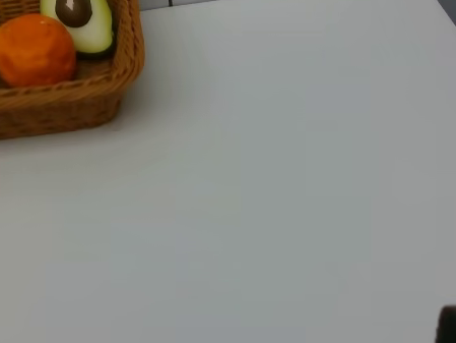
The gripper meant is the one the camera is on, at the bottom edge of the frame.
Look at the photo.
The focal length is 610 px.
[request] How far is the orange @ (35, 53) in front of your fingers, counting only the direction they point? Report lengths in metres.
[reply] 0.420 m
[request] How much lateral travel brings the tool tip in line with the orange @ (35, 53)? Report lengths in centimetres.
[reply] Left 12.0 cm
